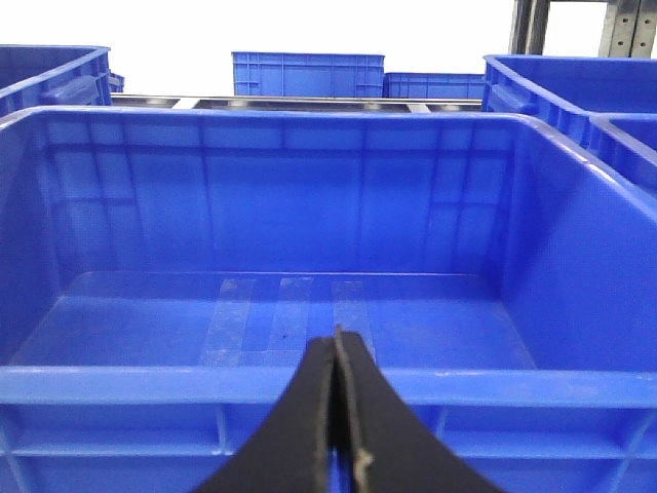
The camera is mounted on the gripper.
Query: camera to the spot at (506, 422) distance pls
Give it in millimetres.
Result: 184 millimetres
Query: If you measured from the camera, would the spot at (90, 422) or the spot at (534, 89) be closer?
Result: the spot at (90, 422)
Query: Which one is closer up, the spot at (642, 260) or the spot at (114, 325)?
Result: the spot at (642, 260)
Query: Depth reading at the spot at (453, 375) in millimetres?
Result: 173 millimetres
